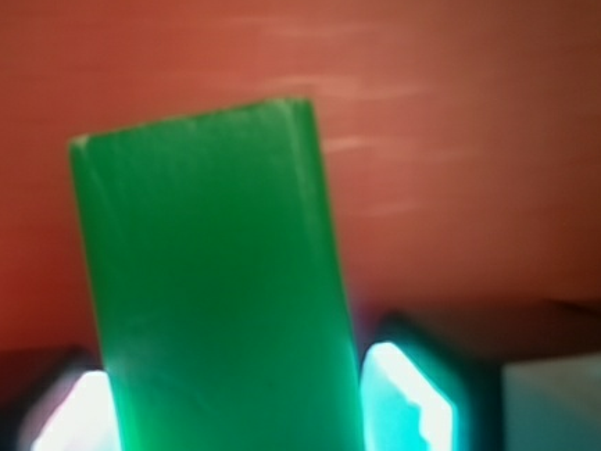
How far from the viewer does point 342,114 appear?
79 mm

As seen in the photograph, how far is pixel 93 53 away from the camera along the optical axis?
0.074m

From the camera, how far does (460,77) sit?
0.080m

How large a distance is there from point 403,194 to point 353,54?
0.025m

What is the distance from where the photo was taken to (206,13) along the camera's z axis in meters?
0.075

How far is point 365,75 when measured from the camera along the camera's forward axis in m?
0.079

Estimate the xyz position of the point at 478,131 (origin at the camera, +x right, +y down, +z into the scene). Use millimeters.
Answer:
(30, -16, 81)

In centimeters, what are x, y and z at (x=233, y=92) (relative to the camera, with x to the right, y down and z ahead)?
(-1.1, -2.3, 7.7)

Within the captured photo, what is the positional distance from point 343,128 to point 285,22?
0.067 feet

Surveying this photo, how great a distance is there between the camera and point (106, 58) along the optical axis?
74mm

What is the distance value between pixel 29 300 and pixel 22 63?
1.64 inches

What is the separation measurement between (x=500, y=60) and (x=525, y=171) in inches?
0.76

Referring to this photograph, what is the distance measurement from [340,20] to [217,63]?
0.88 inches

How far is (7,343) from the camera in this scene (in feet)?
0.244

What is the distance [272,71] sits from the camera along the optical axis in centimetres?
7.7

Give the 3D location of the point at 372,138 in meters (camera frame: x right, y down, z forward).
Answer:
(0.012, -0.015, 0.080)

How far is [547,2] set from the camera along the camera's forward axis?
0.263 ft

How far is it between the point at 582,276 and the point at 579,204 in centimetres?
1.3
